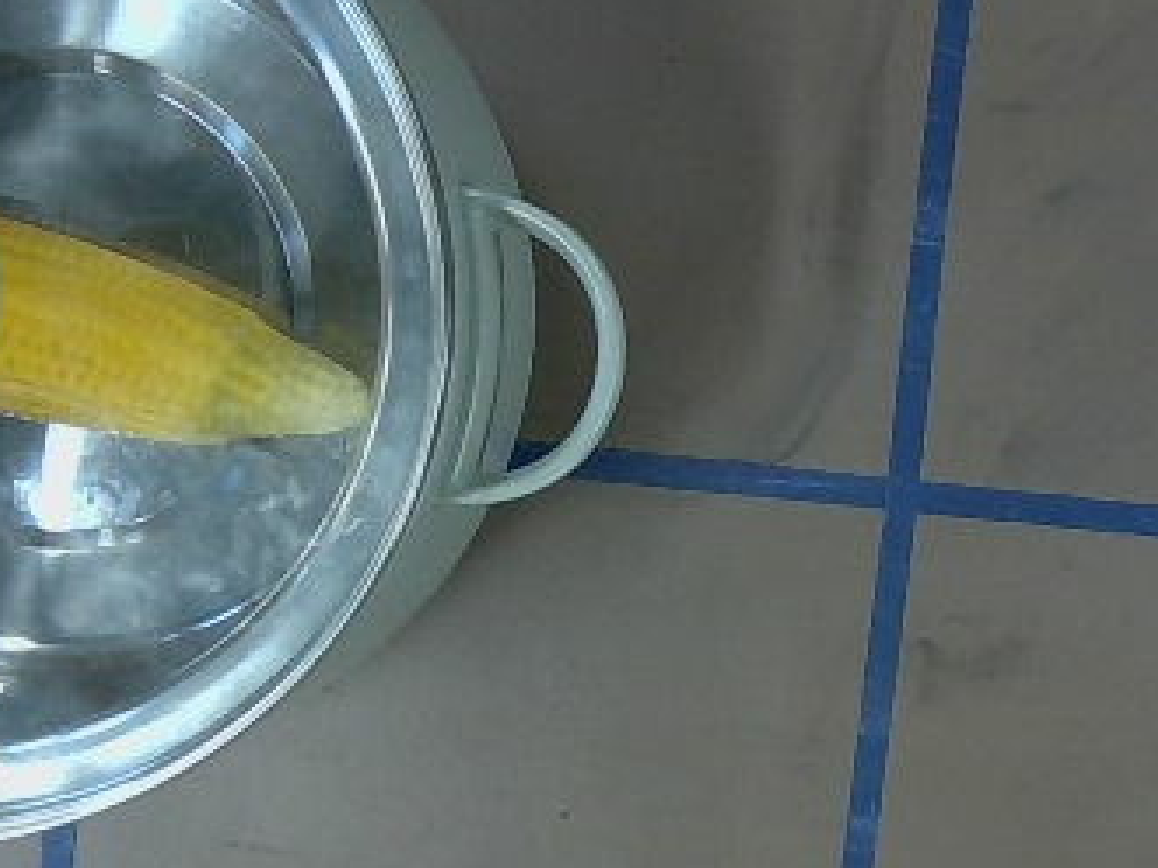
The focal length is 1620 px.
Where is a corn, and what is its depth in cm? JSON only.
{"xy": [208, 334], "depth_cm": 39.7}
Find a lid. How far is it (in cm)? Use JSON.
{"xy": [68, 596], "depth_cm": 41.4}
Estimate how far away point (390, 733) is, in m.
0.491
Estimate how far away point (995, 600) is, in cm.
49.5
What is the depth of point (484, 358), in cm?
36.9
